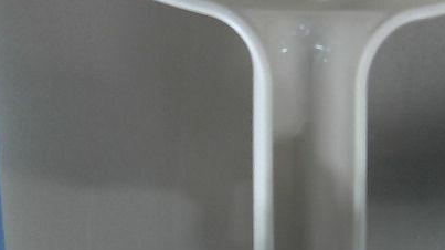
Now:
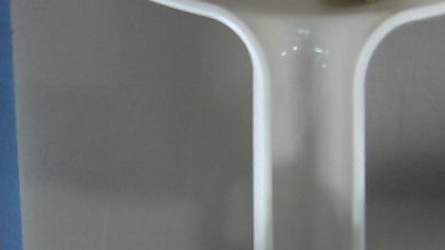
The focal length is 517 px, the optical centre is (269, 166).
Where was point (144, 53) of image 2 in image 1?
[130, 20]
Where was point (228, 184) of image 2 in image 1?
[222, 162]
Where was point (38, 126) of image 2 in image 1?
[15, 100]
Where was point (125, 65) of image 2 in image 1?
[109, 34]
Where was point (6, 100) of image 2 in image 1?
out of view
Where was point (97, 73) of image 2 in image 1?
[79, 42]
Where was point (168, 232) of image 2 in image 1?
[158, 214]
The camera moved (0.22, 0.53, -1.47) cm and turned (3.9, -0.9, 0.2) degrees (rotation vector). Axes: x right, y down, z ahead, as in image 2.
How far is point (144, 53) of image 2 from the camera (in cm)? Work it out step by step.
Same point in image 1: (130, 20)
Lens distortion: small
With the camera's turn undone = (130, 20) rotated by (-3.9, 0.9, -0.2) degrees = (140, 58)
Shift in y = 58 − 53 = 5 px, too small to triangulate
Estimated depth ≈ 21.2 cm
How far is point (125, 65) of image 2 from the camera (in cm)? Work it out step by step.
Same point in image 1: (109, 34)
Lens distortion: small
With the camera's turn undone = (109, 34) rotated by (-3.9, 0.9, -0.2) degrees = (120, 72)
Shift in y = 72 − 65 = 7 px, too small to triangulate
Estimated depth ≈ 21.3 cm
